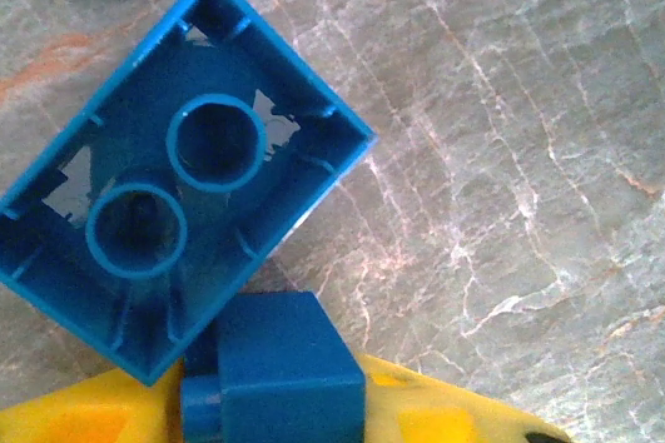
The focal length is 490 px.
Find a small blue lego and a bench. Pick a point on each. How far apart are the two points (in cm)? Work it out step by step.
Small blue lego: pixel (287, 386), depth ≈ 6.3 cm
Bench: pixel (519, 148), depth ≈ 9.9 cm
Difference in the image plane ≈ 6.0 cm
Depth difference = 9.9 − 6.3 = 3.6 cm
Distance = √(difference in the image plane² + depth difference²) = √(6.0² + 3.6²) = 7.0 cm
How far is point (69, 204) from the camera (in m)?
0.082
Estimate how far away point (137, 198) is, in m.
0.083
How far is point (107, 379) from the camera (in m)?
0.080
